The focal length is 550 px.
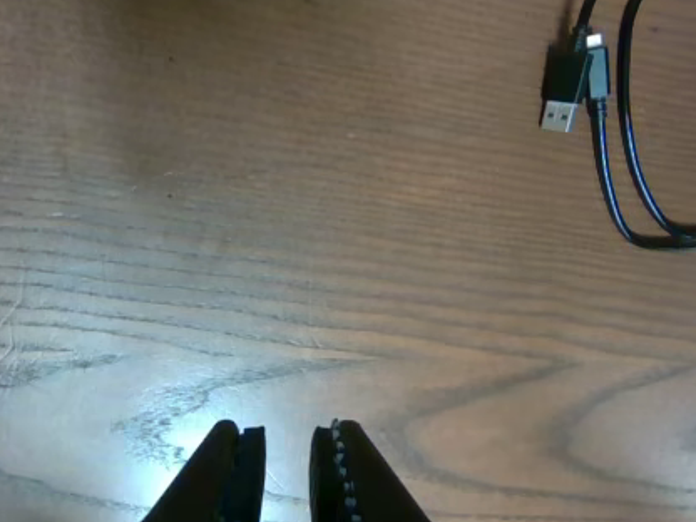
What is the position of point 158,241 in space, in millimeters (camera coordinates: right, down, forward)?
(-75, -8, 209)

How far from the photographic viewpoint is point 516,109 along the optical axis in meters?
0.250

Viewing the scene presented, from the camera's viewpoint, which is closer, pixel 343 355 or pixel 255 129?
pixel 255 129

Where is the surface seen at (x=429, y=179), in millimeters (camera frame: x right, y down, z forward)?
(35, -36, 243)

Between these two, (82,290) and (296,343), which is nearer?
(82,290)

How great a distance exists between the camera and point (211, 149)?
0.209 m

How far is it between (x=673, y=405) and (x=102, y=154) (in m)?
0.324

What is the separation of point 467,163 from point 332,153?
6.3cm

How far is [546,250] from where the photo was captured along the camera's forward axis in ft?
0.891

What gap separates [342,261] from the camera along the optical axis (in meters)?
0.237

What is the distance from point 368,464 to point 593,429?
271mm

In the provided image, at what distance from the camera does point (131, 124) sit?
0.645 feet

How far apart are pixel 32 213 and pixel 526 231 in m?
0.214

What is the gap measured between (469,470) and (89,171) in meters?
0.230

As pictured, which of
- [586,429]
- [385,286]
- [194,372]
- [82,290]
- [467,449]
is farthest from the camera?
[586,429]

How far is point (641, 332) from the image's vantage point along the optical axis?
30.3cm

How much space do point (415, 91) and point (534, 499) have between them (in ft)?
0.735

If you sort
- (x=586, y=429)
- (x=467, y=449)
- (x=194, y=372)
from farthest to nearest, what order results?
1. (x=586, y=429)
2. (x=467, y=449)
3. (x=194, y=372)

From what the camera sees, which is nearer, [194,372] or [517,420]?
[194,372]

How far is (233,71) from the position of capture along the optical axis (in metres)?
0.206

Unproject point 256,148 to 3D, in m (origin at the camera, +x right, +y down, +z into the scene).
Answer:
(-0.037, -0.045, 0.215)

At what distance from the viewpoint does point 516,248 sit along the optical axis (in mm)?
266

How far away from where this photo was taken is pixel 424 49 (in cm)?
23.0
